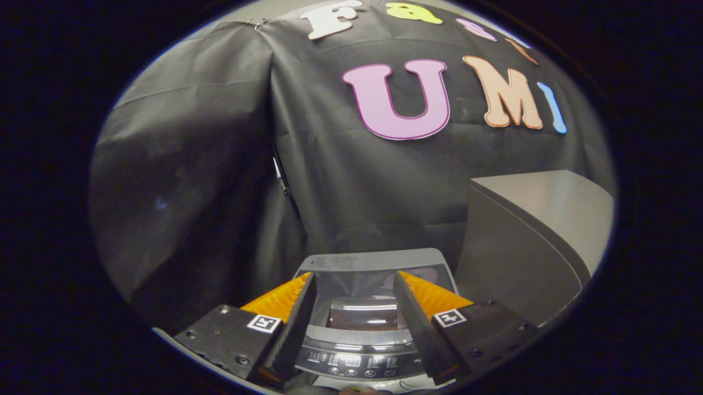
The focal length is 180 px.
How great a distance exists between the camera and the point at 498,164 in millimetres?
254

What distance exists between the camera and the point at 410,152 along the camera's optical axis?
28.6 cm

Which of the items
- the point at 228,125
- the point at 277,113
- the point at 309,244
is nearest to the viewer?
the point at 228,125

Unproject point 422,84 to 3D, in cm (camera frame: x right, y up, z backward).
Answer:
(11.2, 23.2, -22.2)

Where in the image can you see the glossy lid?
[362, 313]

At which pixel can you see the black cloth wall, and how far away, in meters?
(219, 192), 0.250 meters

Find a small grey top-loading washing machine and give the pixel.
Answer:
[379, 258]

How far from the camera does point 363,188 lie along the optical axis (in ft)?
1.059

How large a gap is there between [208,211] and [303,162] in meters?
0.207

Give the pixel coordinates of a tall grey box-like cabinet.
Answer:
(528,236)

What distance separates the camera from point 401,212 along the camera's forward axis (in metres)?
0.330

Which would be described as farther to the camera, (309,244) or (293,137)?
(309,244)

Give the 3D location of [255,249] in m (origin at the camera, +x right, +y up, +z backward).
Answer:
(-0.199, -0.102, -0.304)

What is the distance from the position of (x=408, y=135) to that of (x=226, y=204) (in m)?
0.347

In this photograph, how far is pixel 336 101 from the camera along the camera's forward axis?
26.1 centimetres

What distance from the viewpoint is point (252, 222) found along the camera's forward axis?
0.980 ft

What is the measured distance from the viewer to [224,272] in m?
0.252

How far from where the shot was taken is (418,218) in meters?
0.329

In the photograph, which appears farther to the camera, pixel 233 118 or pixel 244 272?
pixel 244 272

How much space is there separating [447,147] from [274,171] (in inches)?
12.73

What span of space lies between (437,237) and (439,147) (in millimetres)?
199
